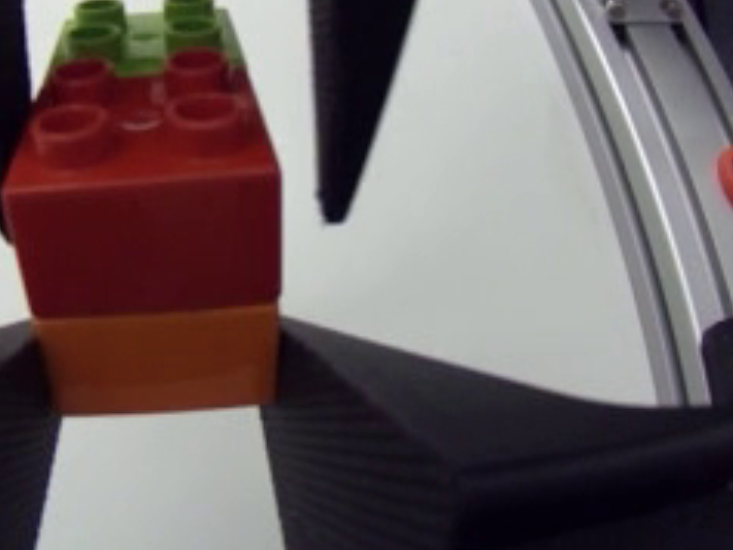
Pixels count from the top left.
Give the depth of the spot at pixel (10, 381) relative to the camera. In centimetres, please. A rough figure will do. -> 7 cm
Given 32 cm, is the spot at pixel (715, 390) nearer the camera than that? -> yes
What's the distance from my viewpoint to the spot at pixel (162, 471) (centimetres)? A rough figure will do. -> 25 cm
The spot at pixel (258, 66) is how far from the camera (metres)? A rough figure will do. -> 0.33 m
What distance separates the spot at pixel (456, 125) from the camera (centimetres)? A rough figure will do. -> 33 cm
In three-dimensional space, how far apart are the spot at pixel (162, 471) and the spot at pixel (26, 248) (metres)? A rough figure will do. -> 0.20 m
